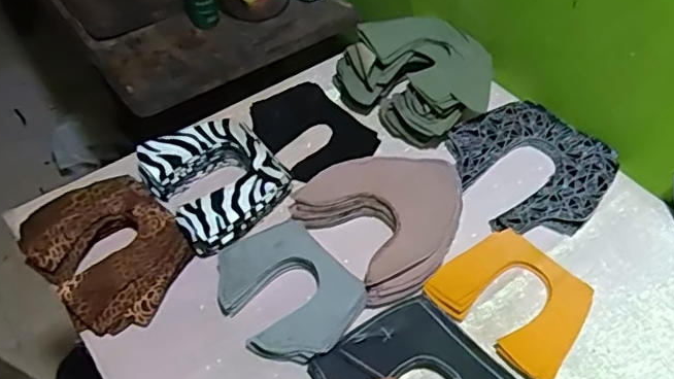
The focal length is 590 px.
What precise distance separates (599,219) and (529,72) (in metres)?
0.207

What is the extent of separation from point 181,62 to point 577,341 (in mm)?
665

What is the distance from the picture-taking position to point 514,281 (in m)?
0.615

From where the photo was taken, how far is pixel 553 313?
0.586m

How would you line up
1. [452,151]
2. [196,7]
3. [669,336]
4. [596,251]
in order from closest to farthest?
[669,336]
[596,251]
[452,151]
[196,7]

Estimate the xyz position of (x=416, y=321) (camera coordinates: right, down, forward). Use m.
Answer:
(0.079, 0.129, 0.572)

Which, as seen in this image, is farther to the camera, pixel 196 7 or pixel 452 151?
pixel 196 7

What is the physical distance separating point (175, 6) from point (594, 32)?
0.624 meters

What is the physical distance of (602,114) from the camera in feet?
2.388

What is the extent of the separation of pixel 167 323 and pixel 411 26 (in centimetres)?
48.4

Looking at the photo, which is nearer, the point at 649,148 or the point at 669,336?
the point at 669,336

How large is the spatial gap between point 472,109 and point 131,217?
424 mm

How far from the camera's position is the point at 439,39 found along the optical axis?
0.781 m

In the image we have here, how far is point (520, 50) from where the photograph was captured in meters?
0.715

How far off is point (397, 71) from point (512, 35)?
0.501ft

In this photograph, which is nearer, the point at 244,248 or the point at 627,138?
the point at 244,248

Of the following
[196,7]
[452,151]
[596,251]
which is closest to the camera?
[596,251]

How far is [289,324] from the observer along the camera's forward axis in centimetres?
58.2

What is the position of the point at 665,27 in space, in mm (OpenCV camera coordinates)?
(372, -184, 637)

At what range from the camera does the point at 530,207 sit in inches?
26.18

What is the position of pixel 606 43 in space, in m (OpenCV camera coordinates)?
(0.319, -0.172, 0.670)

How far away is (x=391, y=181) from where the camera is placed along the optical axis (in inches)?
26.75

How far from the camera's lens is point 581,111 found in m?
0.734
